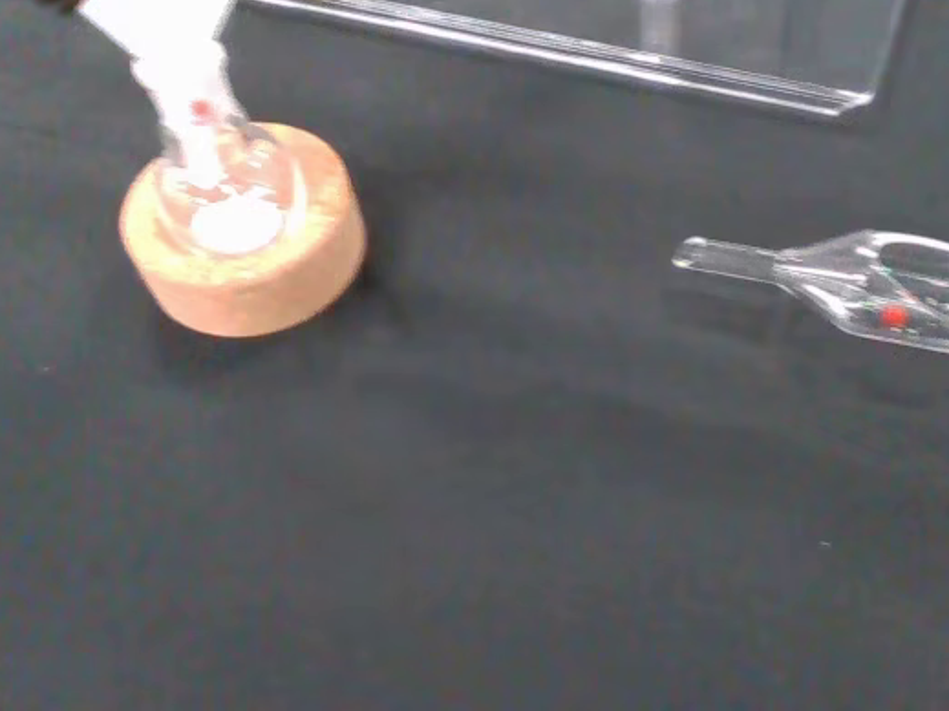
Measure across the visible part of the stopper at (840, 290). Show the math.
Real size ~ 3.1 cm
Edge pixels: (834, 326), (851, 234)
Apparent size = sqrt((851 - 834)**2 + (326 - 234)**2) = 94 px
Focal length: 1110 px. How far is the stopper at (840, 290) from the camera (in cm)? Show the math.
Distance from the camera = focal length * real size / apparent size = 1110 * 3.1 / 94 = 36.6 cm
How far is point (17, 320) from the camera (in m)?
0.40
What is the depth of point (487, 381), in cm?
37.2
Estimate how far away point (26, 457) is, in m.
0.36
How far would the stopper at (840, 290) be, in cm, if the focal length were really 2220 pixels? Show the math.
Distance from the camera = focal length * real size / apparent size = 2220 * 3.1 / 94 = 73.2 cm
